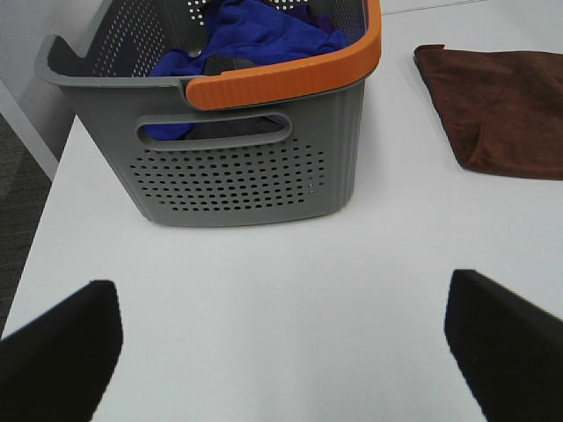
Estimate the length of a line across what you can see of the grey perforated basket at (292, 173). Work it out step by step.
True size ~ 22.0 cm
Edges: (76, 112), (360, 112)
Size in pixels = 360 - 76 = 284 px
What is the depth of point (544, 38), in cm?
61.2
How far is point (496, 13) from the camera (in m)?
0.665
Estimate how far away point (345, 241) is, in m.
0.424
